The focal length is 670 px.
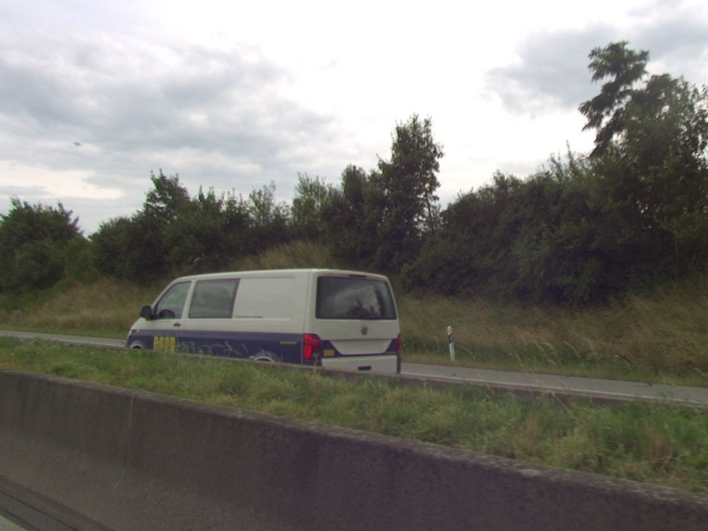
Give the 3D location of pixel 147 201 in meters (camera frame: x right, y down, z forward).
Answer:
(-13.92, -4.21, 47.15)

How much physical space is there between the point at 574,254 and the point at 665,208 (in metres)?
3.65

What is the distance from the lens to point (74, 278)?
181 feet

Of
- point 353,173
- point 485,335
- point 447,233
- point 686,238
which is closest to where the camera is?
point 485,335

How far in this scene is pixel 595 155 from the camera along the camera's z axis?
83.8 feet

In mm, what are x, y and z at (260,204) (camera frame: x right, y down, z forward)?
(-6157, -3987, 45818)

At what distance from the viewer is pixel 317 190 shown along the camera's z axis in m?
41.9

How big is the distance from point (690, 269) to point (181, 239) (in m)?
28.7

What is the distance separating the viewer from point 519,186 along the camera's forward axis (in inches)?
1037

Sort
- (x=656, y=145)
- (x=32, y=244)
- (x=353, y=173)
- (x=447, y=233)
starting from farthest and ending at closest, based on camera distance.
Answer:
(x=32, y=244), (x=353, y=173), (x=447, y=233), (x=656, y=145)

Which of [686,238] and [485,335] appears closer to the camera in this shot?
[485,335]

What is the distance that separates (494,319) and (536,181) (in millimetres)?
18616

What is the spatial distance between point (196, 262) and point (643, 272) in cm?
2805

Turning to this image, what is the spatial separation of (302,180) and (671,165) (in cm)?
2644

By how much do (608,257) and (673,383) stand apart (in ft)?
66.6

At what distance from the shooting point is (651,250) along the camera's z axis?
21.7 m

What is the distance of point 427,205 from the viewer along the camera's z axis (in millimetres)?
30508

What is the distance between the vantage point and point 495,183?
28255mm

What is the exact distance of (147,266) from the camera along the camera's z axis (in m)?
46.4

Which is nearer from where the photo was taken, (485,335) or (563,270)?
(485,335)

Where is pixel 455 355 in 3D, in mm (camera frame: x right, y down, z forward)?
(1028, 876, 6672)

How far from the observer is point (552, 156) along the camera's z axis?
26.0m

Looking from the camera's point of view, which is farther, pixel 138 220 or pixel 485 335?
pixel 138 220
